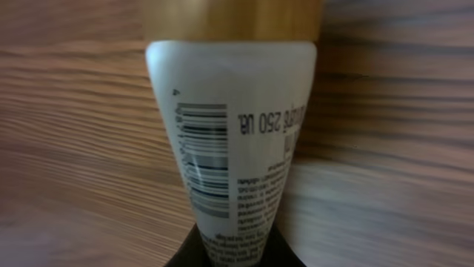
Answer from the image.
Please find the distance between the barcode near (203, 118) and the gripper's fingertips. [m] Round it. 0.06 metres
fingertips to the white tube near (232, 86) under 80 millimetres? Yes
